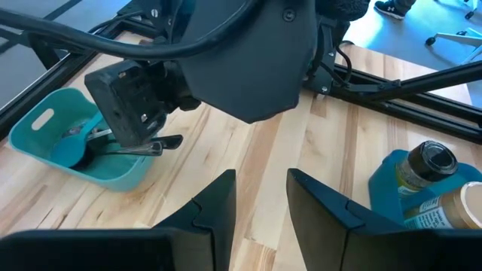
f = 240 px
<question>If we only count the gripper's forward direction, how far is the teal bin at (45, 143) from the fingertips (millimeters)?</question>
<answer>Around 201 millimeters.</answer>
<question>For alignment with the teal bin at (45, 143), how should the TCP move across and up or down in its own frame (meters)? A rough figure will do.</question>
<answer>Left 0.27 meters and down 0.06 meters.</answer>
